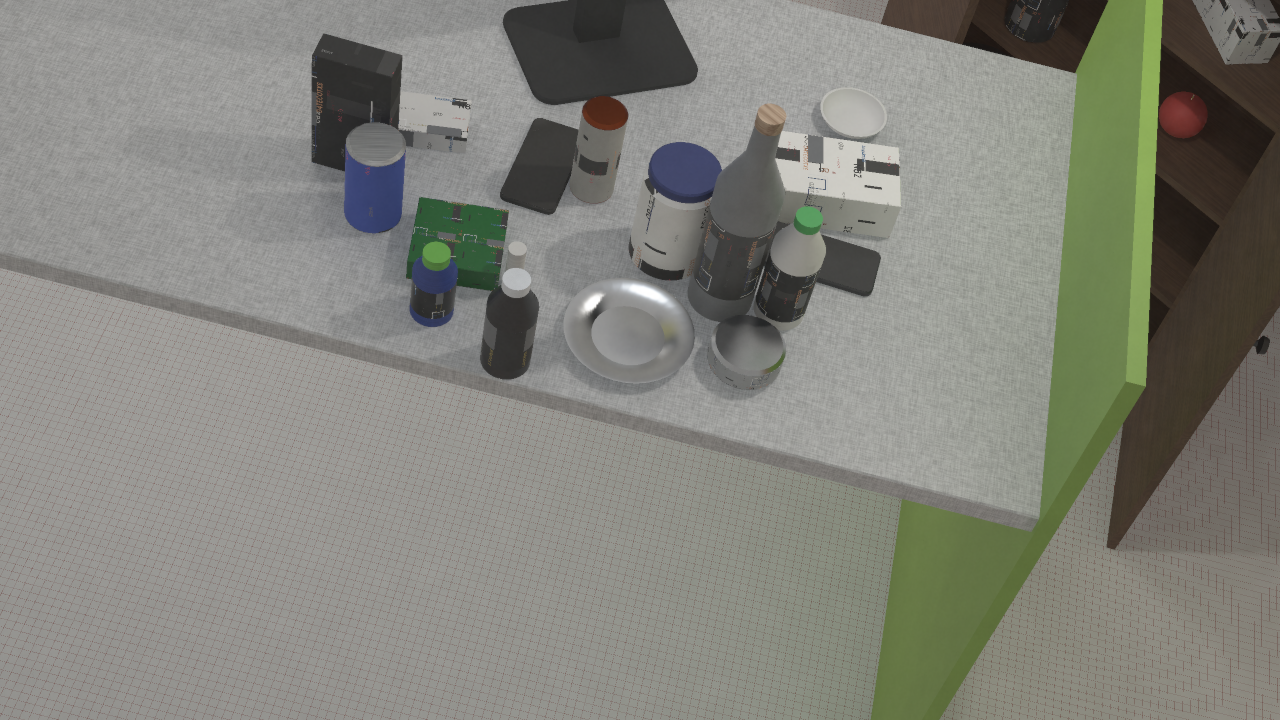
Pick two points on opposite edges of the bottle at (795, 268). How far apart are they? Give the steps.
Real size ≈ 5.7 cm
Opposite edges: (768, 259), (817, 276)
Size in pixels = √((817 - 768)² + (276 - 259)²) = 52 px
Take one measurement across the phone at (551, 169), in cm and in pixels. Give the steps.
Real size ≈ 6.8 cm
Opposite edges: (518, 155), (569, 177)
Size in pixels = √((569 - 518)² + (177 - 155)²) = 56 px
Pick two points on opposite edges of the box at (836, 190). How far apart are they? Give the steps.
Real size ≈ 11.0 cm
Opposite edges: (831, 229), (844, 140)
Size in pixels = √((844 - 831)² + (229 - 140)²) = 90 px
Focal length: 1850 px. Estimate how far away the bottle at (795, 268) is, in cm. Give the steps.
Depth = focal length · real size / size in pixels = 1850 · 5.7 / 52 = 202.8 cm
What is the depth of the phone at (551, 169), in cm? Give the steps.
Depth = focal length · real size / size in pixels = 1850 · 6.8 / 56 = 224.6 cm
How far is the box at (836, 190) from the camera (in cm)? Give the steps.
Depth = focal length · real size / size in pixels = 1850 · 11.0 / 90 = 226.1 cm
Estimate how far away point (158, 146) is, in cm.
214.8
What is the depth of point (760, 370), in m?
2.035
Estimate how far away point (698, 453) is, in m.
3.033
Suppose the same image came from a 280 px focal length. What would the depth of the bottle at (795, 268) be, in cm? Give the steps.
Depth = focal length · real size / size in pixels = 280 · 5.7 / 52 = 30.7 cm
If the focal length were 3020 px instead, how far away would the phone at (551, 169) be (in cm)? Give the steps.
Depth = focal length · real size / size in pixels = 3020 · 6.8 / 56 = 366.7 cm
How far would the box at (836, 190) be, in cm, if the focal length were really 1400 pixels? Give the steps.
Depth = focal length · real size / size in pixels = 1400 · 11.0 / 90 = 171.1 cm
